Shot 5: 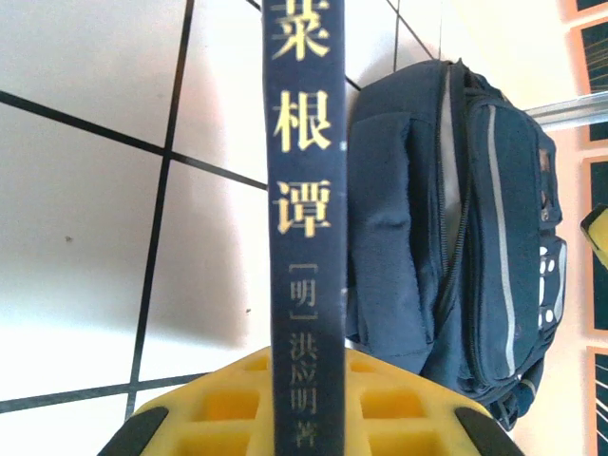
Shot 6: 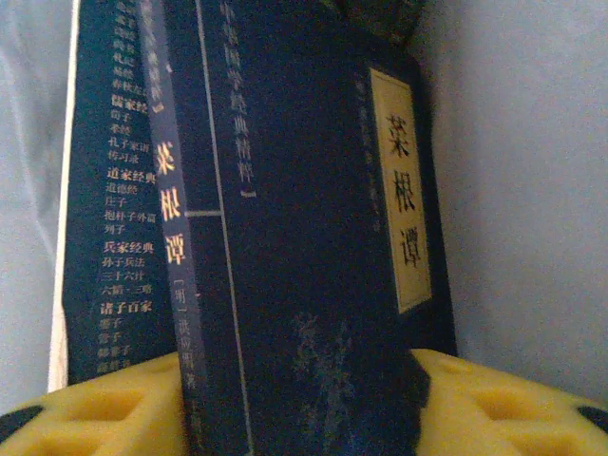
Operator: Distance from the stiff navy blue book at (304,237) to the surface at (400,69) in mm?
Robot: 77 mm
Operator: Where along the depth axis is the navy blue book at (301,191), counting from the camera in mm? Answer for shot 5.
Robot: 51 mm
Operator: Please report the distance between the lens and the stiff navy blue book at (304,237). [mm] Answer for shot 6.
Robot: 80 mm
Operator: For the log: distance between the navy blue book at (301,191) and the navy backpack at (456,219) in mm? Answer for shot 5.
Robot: 216 mm
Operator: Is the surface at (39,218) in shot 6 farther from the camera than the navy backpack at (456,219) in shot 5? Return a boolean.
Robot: false
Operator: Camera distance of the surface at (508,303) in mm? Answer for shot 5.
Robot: 301 mm
